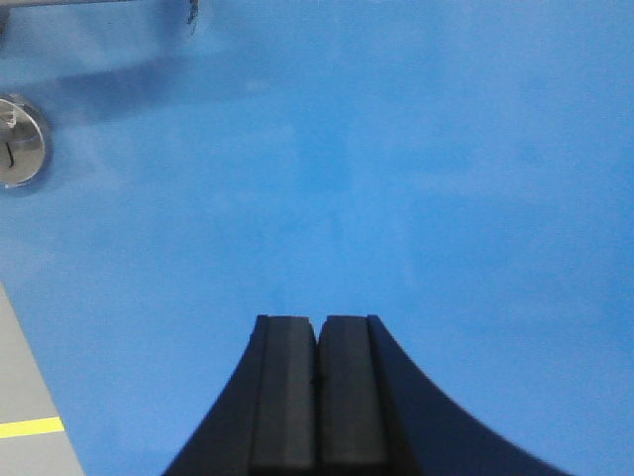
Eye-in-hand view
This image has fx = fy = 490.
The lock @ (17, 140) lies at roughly 11 inches from the camera.
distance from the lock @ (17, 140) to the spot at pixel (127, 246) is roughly 4 inches
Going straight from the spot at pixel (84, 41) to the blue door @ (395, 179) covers 8 inches.
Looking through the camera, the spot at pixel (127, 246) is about 13 inches away.
